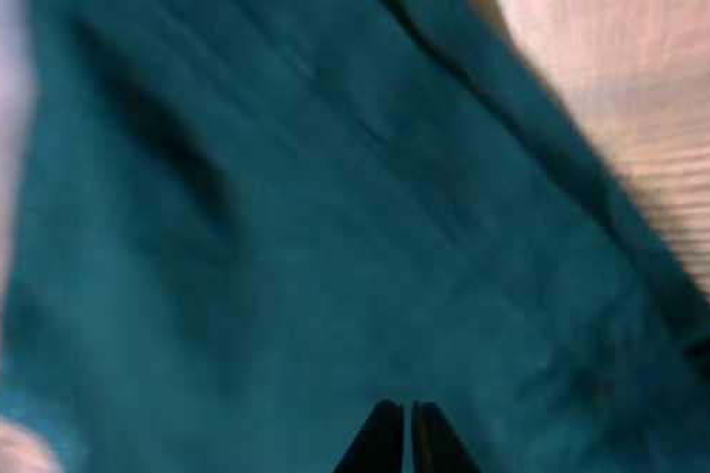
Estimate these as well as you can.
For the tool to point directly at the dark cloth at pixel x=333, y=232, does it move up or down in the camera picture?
Up
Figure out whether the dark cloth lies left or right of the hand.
Left
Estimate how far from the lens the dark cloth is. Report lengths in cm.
16.1 cm
